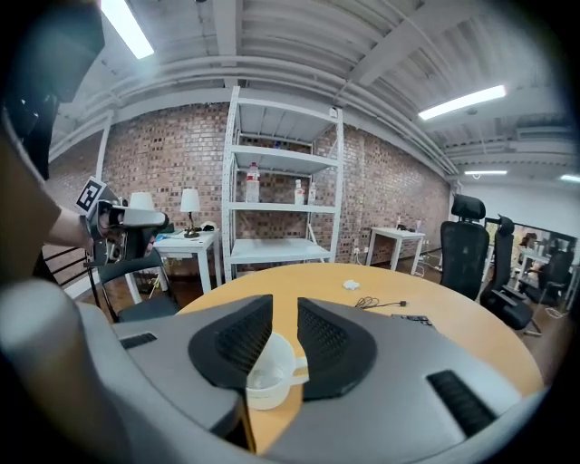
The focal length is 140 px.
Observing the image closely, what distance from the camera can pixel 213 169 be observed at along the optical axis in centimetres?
136.9

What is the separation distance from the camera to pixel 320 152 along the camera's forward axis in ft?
5.22

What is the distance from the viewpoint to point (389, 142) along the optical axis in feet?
5.93

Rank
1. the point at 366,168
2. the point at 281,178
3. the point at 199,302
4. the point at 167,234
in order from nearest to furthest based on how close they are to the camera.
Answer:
the point at 199,302, the point at 167,234, the point at 281,178, the point at 366,168

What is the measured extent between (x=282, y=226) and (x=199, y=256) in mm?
999

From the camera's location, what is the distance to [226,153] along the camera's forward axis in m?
0.82

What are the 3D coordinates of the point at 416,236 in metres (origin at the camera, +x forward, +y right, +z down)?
(1.615, 1.868, 0.071)

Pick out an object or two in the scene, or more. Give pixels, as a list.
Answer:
- cup [274,378]

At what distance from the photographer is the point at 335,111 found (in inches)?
37.28

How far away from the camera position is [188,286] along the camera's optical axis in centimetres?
145.5

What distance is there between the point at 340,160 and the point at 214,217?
1.44m

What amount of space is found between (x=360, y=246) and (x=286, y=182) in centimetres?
147.2

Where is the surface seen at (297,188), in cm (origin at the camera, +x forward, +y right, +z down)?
(104.1, 5.7, -33.7)

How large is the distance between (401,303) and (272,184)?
1.52 m

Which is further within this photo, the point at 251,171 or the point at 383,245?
the point at 383,245

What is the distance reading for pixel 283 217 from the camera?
1.64 metres

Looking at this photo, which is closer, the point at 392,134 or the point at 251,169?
the point at 251,169

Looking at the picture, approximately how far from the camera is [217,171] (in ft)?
4.54
